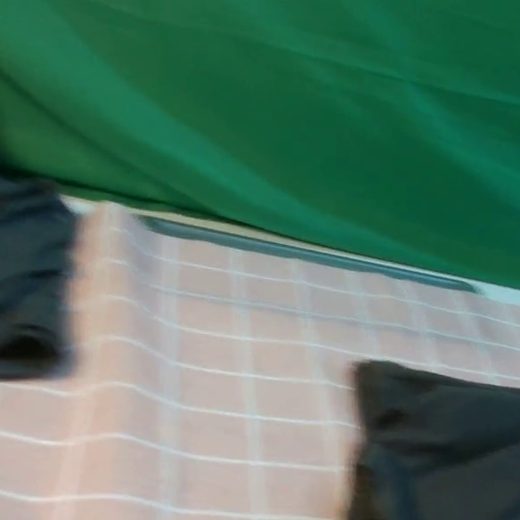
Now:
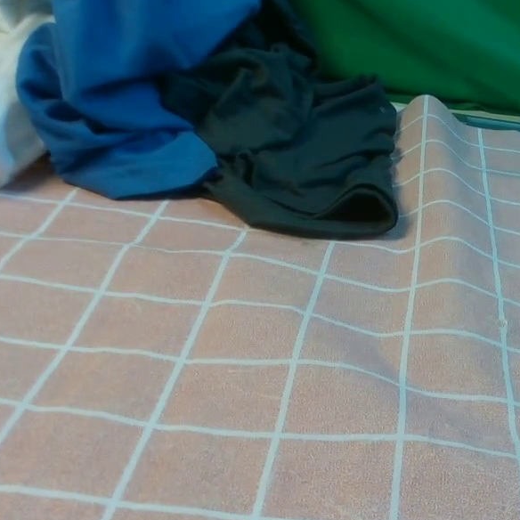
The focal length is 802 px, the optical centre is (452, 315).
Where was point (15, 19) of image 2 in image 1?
out of view
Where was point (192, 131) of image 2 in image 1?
out of view
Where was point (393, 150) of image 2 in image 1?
[70, 267]
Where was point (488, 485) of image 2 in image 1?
out of view
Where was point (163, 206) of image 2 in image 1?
out of view
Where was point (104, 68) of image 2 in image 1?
out of view
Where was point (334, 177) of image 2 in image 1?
out of view
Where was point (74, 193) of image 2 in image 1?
out of view
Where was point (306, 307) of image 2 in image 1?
out of view
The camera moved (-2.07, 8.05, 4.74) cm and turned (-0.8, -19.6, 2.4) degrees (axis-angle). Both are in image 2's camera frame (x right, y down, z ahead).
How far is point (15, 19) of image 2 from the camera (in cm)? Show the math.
In image 1: out of view, so can't triangulate
Depth: about 47.9 cm
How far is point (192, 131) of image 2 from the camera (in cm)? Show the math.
In image 1: out of view, so can't triangulate
Depth: about 49.9 cm
